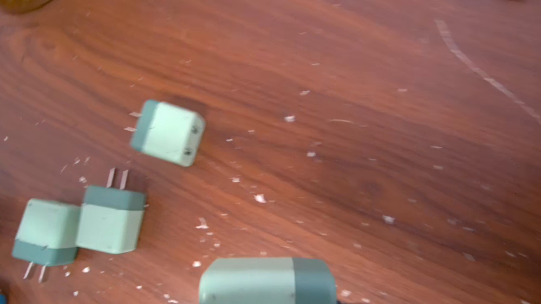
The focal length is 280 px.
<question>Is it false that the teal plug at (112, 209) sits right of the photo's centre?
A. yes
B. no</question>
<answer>A. yes</answer>
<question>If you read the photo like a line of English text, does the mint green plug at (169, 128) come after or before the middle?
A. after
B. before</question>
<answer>B. before</answer>
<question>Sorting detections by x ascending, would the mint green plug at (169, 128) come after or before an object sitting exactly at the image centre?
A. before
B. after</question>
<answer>A. before</answer>
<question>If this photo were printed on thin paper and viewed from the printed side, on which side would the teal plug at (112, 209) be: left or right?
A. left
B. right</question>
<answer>A. left</answer>
